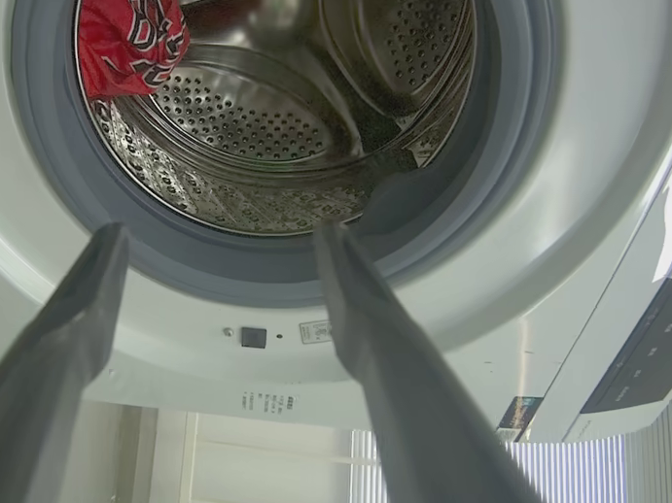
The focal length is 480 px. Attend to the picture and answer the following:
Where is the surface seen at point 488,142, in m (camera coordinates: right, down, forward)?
(0.096, -0.071, 0.333)

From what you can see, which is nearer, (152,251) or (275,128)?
(152,251)

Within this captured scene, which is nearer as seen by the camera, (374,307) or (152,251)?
(374,307)

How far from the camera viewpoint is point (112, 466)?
150.7 centimetres

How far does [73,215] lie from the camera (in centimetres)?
34.8

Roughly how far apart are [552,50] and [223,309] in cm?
30.3

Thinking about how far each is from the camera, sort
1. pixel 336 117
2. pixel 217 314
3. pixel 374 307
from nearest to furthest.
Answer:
pixel 374 307
pixel 217 314
pixel 336 117

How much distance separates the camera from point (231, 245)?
0.43 metres

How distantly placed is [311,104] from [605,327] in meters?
0.47

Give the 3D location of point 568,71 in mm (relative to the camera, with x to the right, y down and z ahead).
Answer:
(137, -109, 311)

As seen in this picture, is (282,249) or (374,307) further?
(282,249)

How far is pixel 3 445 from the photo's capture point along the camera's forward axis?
0.06 meters

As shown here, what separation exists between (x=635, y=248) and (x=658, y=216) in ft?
0.09

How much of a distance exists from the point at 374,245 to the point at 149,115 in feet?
1.52

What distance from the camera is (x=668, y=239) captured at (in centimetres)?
37.3

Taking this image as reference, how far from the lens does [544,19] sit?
0.29 m

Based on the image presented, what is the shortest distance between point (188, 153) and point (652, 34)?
592 millimetres

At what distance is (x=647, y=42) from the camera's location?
0.30 metres

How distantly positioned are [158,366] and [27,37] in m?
0.29

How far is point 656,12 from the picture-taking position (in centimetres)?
29.0

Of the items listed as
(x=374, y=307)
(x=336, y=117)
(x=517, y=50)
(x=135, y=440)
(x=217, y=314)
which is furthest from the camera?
(x=135, y=440)

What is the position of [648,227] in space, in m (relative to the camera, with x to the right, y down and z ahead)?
(0.203, -0.017, 0.364)

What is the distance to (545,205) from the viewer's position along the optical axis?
0.36 m
